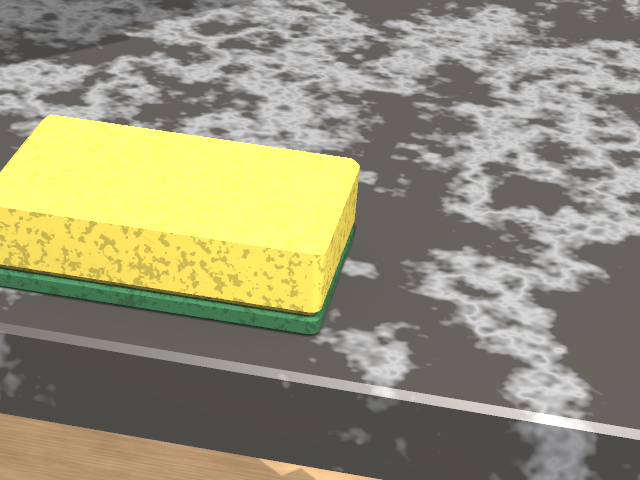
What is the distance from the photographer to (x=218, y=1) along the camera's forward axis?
0.80 metres

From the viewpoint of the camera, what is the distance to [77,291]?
56.6cm

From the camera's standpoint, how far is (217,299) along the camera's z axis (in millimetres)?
561

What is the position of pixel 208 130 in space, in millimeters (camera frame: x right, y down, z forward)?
(-39, -38, 685)

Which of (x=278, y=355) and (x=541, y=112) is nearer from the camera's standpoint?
(x=278, y=355)

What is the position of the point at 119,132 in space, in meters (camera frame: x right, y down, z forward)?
(-0.062, -0.033, 0.607)

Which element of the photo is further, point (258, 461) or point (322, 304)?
point (258, 461)

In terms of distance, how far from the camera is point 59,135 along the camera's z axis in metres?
0.60

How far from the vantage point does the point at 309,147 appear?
26.72 inches

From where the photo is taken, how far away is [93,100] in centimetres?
70.1

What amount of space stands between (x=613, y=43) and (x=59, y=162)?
0.29 metres

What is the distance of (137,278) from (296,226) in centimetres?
4.8

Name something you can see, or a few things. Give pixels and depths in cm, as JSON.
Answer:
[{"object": "sponge", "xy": [176, 223], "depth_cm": 55.4}]

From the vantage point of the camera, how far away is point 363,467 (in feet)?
1.80

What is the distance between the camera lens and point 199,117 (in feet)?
2.28

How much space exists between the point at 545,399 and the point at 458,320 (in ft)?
0.15

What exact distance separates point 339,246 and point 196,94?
152 millimetres
